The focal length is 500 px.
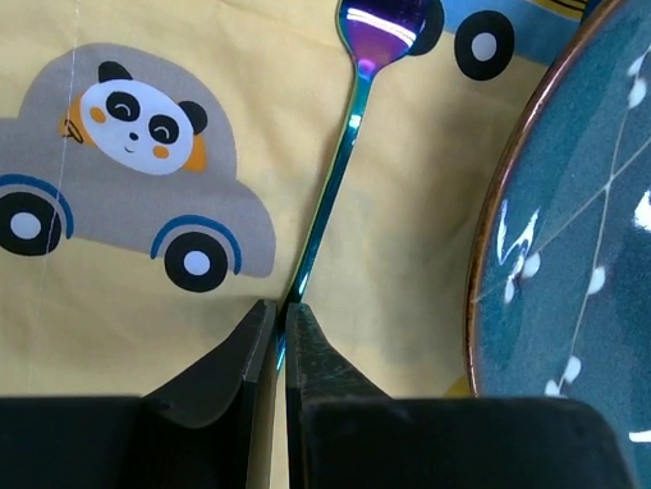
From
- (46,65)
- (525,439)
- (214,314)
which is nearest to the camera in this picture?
(525,439)

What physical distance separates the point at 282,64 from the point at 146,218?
0.182 feet

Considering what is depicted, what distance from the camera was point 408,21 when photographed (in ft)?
0.447

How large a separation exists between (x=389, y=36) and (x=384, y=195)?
4.3cm

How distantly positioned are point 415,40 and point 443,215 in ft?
0.167

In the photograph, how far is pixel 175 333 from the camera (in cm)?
14.5

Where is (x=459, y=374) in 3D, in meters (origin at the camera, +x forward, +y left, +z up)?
(0.171, -0.045, -0.044)

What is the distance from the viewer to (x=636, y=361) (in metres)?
0.176

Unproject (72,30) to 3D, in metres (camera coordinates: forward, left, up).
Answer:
(0.121, 0.062, 0.053)

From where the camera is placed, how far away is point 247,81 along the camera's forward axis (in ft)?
0.435

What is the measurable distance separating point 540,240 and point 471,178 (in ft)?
0.087

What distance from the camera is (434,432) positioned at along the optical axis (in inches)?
1.28

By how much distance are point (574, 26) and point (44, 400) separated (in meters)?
0.165

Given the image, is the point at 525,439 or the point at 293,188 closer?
the point at 525,439

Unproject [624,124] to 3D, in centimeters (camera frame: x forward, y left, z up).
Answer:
(14.7, -8.5, 3.4)

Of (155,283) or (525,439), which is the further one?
(155,283)

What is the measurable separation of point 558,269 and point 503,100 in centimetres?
5.3

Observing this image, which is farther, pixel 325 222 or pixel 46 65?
pixel 325 222

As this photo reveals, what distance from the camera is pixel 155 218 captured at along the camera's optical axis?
0.136m

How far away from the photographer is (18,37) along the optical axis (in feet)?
0.388

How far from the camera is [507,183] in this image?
0.409 feet

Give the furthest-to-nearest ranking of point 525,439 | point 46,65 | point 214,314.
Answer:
point 214,314
point 46,65
point 525,439

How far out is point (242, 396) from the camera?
0.078 m
